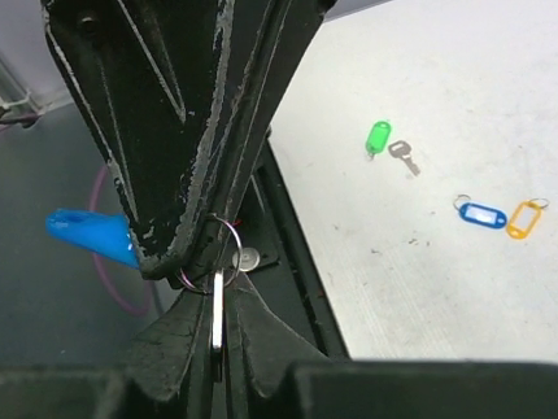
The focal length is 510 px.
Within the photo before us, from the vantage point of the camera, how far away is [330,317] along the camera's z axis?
1.791ft

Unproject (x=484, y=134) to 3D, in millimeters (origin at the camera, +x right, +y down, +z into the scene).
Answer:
(242, -89, 630)

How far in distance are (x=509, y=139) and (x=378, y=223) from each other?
0.19 meters

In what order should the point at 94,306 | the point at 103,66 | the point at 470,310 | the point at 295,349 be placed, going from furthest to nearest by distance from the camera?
1. the point at 94,306
2. the point at 470,310
3. the point at 103,66
4. the point at 295,349

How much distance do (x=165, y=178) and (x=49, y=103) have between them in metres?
0.71

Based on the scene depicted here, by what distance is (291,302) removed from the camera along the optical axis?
1.821 ft

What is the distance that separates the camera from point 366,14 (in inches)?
29.71

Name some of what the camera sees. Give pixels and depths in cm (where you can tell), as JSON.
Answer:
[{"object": "thin wire keyring", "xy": [239, 241]}, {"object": "blue tag", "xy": [480, 214], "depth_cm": 58.0}, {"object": "green tag", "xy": [379, 138], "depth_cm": 64.5}, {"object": "yellow tag", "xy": [524, 218], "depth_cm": 57.2}, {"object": "silvery key", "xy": [217, 306]}]

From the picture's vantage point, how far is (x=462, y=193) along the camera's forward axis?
0.59m

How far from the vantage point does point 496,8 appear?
728mm

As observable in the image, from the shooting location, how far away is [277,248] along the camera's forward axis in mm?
585

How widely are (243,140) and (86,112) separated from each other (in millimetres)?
43

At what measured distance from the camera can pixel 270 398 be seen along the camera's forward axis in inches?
1.68

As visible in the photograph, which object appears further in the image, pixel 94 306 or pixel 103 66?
pixel 94 306

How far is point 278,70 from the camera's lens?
130 millimetres

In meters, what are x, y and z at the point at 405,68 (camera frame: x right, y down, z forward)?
(0.166, -0.187, 0.696)

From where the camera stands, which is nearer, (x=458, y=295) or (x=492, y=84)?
(x=458, y=295)

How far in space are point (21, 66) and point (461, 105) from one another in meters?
0.59
